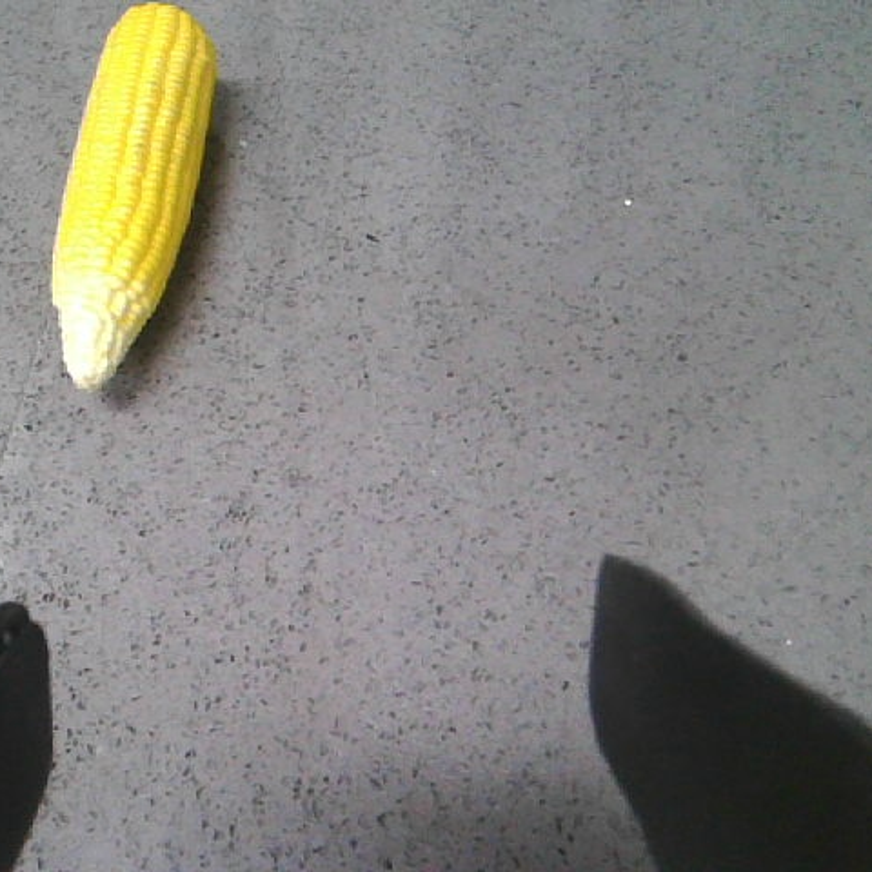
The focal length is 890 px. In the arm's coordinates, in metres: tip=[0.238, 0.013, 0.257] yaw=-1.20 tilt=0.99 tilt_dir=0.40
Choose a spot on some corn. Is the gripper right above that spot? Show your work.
Corn: pixel (129, 189)
Going straight down, the gripper lands at: (364, 870)
Gap right in the picture ~ -0.072 m
Gap up in the picture ~ 0.212 m
Picture right, in the arm's axes = (cos(yaw), sin(yaw)) = (cos(-1.20), sin(-1.20)) = (0.362, -0.932)
Picture up, in the arm's axes = (-sin(yaw), cos(yaw)) = (0.932, 0.362)
Move = gap right * picture right + gap up * picture up = -0.072 * (0.362, -0.932) + 0.212 * (0.932, 0.362) = (0.172, 0.144) m
Target = tip + move = (0.238, 0.013) + (0.172, 0.144) = (0.410, 0.157) m
Length of the move = sqrt(0.172**2 + 0.144**2) = 0.224 m
Lined up (within 0.02 m)? 0.224 >= 0.02, so no
